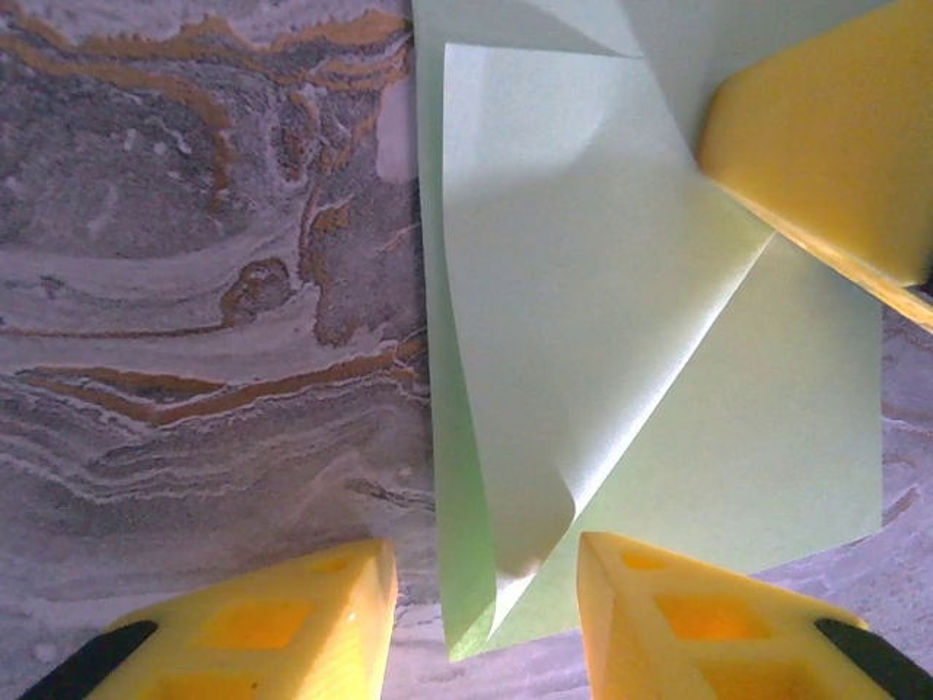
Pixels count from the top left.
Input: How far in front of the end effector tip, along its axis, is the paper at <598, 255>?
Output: The fingertips would come level with the paper at <598, 255> after a forward move of 20 millimetres.
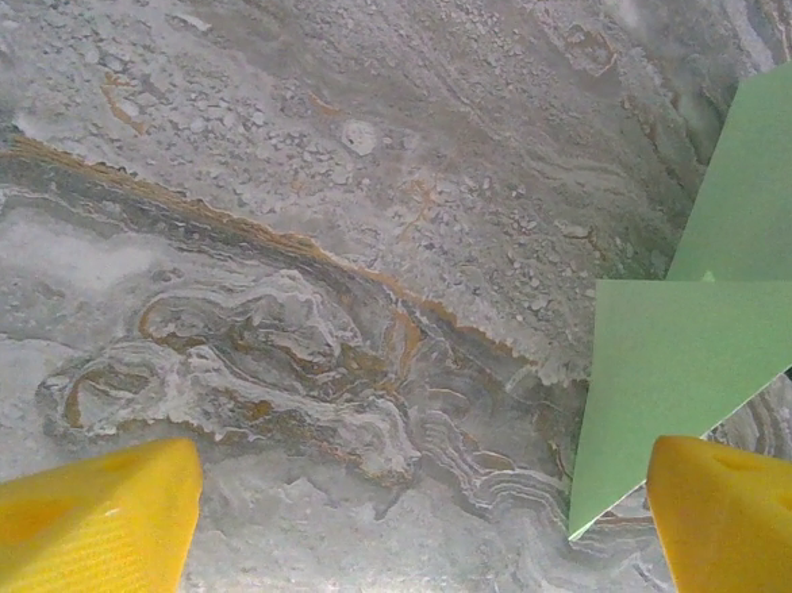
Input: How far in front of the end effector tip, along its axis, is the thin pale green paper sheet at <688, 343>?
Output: The fingertips would come level with the thin pale green paper sheet at <688, 343> after a forward move of 65 millimetres.
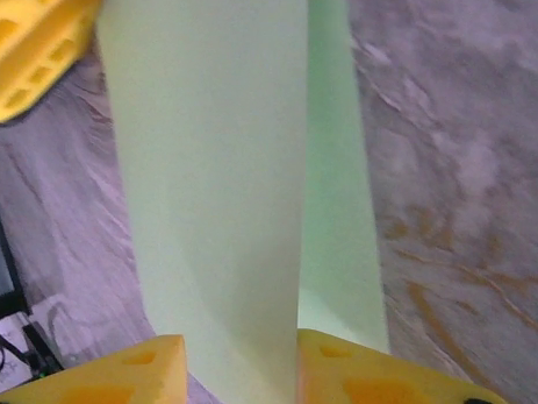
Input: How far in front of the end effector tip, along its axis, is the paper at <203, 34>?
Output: The fingertips would come level with the paper at <203, 34> after a forward move of 44 millimetres.
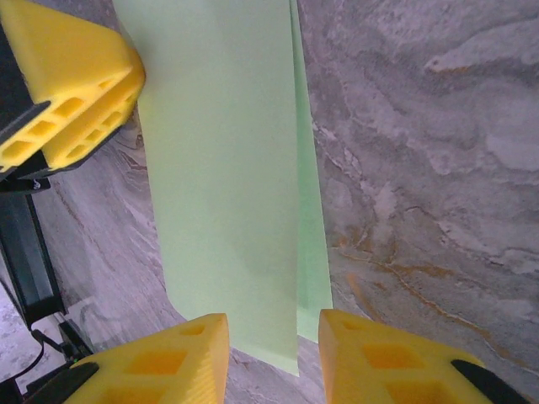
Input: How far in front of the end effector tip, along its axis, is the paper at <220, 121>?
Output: The fingertips would come level with the paper at <220, 121> after a forward move of 51 millimetres.
